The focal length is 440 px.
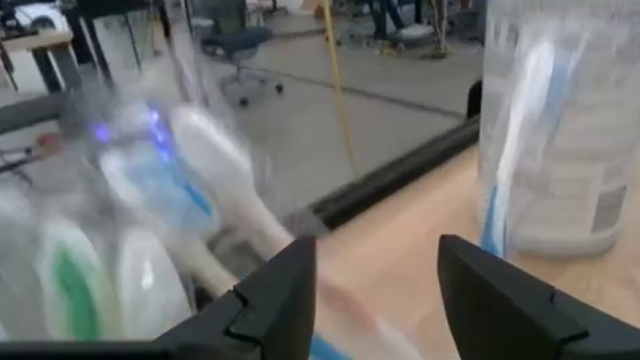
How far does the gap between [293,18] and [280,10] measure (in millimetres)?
289

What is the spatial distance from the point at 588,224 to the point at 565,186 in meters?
0.034

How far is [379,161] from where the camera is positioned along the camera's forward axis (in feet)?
7.558

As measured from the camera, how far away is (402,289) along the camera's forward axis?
292 millimetres

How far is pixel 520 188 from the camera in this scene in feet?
0.946

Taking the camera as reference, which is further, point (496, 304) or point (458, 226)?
point (458, 226)

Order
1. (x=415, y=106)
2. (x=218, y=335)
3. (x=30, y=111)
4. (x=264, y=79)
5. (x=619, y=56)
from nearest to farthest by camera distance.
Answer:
(x=218, y=335) → (x=619, y=56) → (x=30, y=111) → (x=415, y=106) → (x=264, y=79)

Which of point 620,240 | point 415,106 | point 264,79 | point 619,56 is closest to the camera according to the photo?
point 619,56

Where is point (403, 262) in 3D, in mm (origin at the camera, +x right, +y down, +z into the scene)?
(61, 60, 315)

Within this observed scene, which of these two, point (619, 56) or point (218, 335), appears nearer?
point (218, 335)

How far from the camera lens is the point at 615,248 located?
0.300 m

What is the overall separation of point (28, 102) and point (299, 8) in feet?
14.323

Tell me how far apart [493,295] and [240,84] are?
376.0 cm

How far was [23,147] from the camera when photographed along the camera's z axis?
7.636 ft

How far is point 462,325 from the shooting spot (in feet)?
0.296

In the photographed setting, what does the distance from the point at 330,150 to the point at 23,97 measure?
1.683 meters

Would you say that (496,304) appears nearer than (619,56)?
Yes

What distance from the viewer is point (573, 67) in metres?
0.237

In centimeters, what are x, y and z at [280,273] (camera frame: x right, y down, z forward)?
(-0.7, 1.8, 8.3)

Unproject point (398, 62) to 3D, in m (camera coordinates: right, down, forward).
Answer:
(0.732, -1.100, 4.010)

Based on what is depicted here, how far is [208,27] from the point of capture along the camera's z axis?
11.004ft

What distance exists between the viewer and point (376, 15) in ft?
14.738

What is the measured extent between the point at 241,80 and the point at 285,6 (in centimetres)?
258.6
